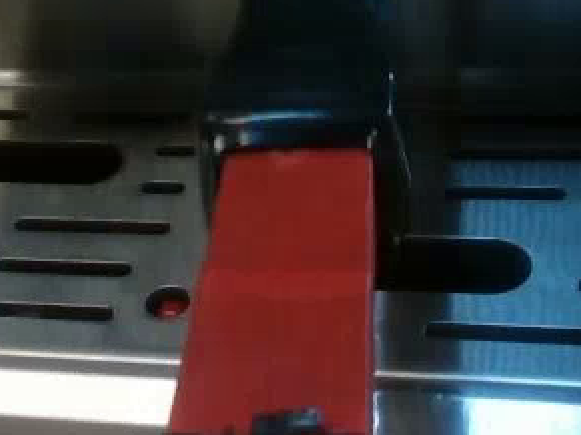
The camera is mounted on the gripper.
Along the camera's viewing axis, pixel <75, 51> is 36.0 centimetres out.
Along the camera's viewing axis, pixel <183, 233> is 30.9 centimetres out.
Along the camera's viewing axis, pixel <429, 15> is 33.3 centimetres out.
